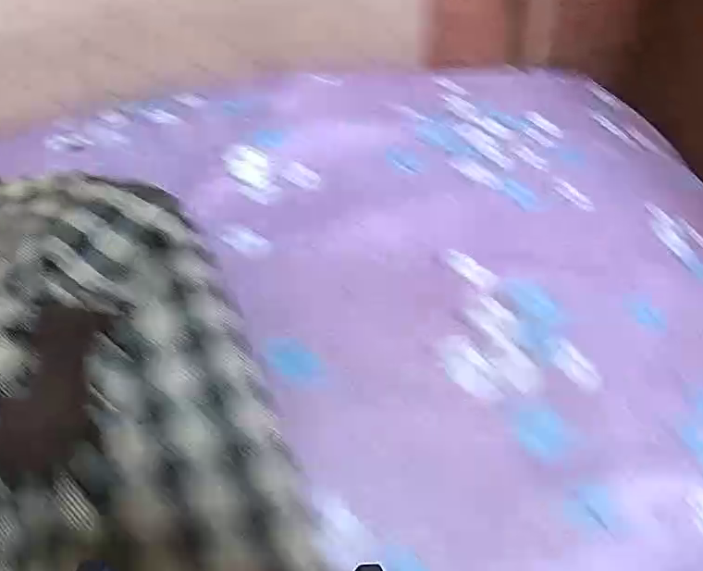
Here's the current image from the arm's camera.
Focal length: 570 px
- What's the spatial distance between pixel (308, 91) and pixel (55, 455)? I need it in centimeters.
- About 36.3 centimetres apart.
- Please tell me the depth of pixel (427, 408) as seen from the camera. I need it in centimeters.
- Around 26.9 centimetres.
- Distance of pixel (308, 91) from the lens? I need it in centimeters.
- It's 46.9 centimetres away.
